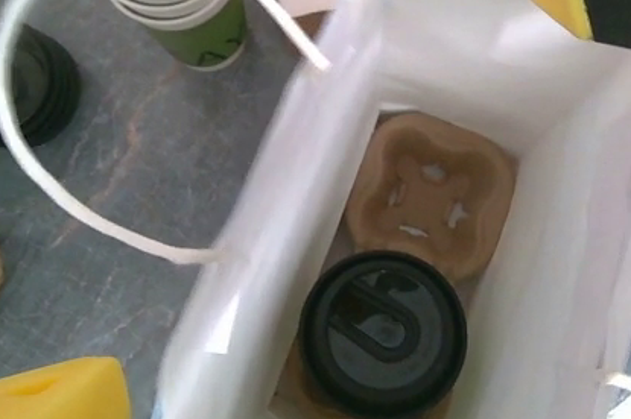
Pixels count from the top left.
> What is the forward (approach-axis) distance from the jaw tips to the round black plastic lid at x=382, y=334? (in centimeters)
16.9 cm
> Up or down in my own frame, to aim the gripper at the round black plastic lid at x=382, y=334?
down
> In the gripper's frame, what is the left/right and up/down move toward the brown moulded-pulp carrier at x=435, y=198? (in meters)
right 0.039 m, down 0.144 m
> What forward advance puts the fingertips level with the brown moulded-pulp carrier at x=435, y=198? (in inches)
12.7 in
